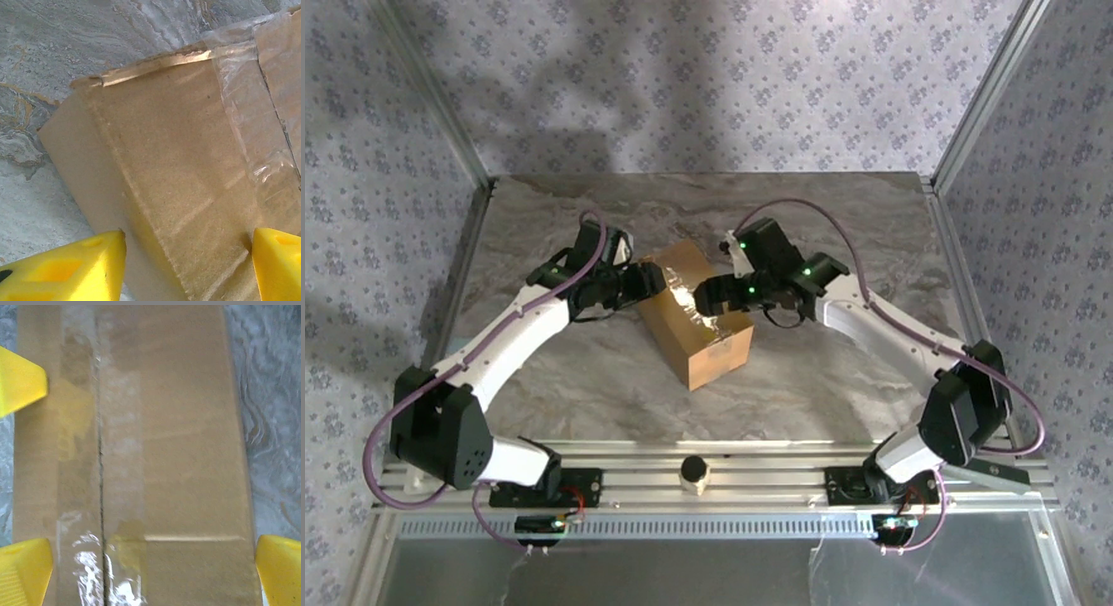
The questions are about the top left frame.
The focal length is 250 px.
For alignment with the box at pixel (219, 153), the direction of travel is right.
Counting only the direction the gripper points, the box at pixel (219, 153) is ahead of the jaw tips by 0.008m.
